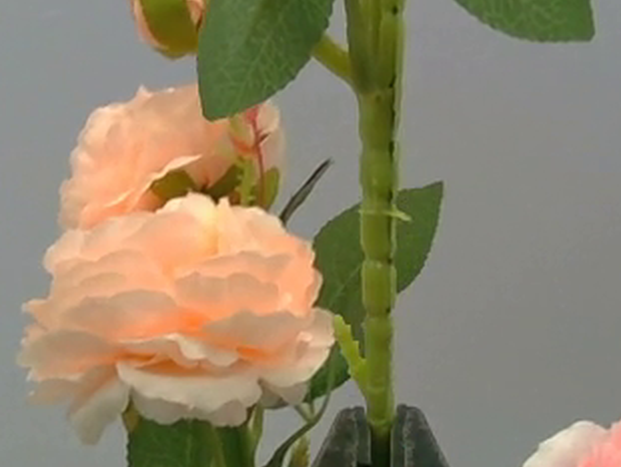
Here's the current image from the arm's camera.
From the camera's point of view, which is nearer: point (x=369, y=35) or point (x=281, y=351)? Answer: point (x=369, y=35)
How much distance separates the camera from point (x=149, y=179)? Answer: 223 mm
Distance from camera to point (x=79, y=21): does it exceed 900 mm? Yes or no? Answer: no
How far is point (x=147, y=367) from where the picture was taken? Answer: 177 mm
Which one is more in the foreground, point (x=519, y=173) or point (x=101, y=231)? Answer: point (x=101, y=231)
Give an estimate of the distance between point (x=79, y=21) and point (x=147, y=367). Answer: 399 mm
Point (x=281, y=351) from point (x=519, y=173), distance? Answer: 386 mm
